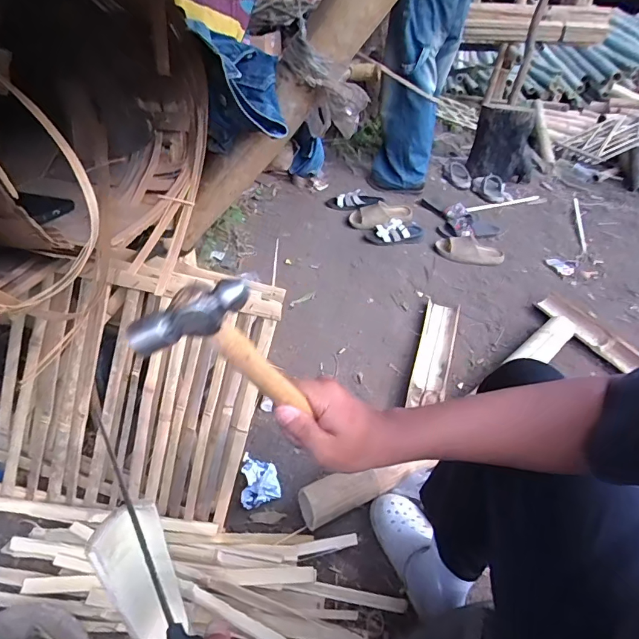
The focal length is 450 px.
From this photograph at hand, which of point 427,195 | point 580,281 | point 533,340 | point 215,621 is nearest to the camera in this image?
point 215,621

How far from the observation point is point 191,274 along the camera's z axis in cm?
86.7

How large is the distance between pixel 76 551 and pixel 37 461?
0.212 meters

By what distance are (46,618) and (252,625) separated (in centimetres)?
33.7

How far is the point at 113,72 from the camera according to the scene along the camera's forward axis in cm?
64.7

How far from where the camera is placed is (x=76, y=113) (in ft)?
2.089

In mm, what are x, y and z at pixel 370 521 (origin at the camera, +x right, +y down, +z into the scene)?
(106, 419, 926)

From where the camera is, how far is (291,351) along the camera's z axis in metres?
1.309

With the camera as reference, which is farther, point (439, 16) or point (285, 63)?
point (439, 16)

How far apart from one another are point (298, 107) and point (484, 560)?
78.3 centimetres

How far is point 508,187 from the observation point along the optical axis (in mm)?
2234

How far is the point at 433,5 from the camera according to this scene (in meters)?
1.667

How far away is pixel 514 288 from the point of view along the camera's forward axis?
162.2 centimetres

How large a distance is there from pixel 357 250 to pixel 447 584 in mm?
1186

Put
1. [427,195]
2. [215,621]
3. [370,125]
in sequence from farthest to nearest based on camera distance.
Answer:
1. [370,125]
2. [427,195]
3. [215,621]

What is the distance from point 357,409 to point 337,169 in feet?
6.267

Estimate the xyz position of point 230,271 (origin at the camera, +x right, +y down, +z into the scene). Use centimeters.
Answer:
(-31.2, -16.8, 156.1)

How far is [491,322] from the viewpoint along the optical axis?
1.468 m

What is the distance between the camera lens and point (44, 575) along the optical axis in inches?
32.06

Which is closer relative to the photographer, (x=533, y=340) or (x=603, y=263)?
(x=533, y=340)

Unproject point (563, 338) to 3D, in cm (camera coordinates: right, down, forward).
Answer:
(76.3, 6.0, 139.6)

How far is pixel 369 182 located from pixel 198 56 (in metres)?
1.637
